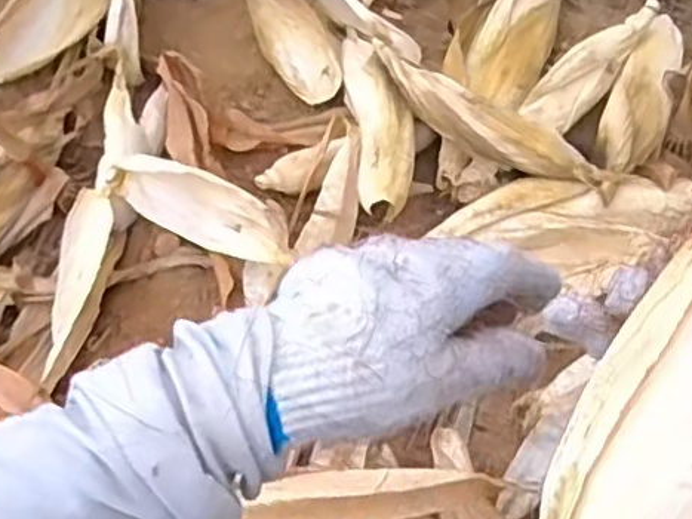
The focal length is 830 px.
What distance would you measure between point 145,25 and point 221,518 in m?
0.844

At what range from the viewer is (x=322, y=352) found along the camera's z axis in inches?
12.99

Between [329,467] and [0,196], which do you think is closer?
[329,467]

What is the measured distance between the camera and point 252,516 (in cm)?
75.9

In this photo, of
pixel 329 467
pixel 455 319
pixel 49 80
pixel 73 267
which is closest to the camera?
pixel 455 319

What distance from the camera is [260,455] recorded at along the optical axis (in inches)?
12.69

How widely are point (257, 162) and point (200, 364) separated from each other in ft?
2.079

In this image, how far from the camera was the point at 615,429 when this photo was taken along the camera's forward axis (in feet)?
0.938

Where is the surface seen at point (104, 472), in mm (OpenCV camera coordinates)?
(-82, 73, 307)

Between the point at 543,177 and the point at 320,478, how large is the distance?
1.205 ft

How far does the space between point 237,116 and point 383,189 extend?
19.2 centimetres

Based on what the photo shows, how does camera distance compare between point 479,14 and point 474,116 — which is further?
point 479,14

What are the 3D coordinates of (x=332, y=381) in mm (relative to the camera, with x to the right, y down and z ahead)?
(-4, 47, 328)

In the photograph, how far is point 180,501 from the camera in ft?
1.028

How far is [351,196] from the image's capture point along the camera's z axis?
2.821 ft

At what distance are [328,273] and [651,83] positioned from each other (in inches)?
24.53

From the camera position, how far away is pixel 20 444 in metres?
0.317

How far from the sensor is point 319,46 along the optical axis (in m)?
0.968

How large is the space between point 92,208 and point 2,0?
0.291m

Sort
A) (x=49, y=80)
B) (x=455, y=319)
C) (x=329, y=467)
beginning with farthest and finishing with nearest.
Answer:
(x=49, y=80)
(x=329, y=467)
(x=455, y=319)

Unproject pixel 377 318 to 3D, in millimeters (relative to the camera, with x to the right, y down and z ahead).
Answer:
(13, 23, 337)

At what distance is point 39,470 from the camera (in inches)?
12.21

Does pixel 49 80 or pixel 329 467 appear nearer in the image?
pixel 329 467
